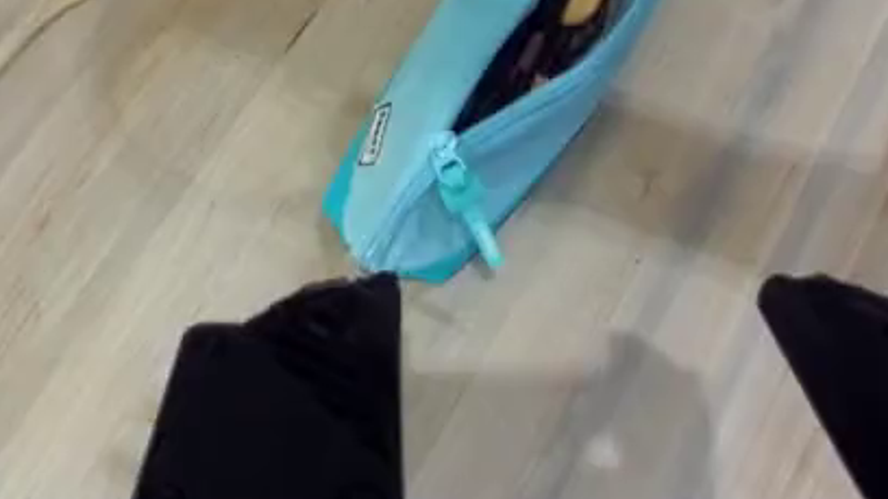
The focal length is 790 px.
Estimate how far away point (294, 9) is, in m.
0.456
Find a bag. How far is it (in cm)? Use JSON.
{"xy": [523, 49], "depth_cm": 38.3}
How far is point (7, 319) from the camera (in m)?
0.412
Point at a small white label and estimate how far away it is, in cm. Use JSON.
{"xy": [373, 147], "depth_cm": 38.2}
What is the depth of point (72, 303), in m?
0.414
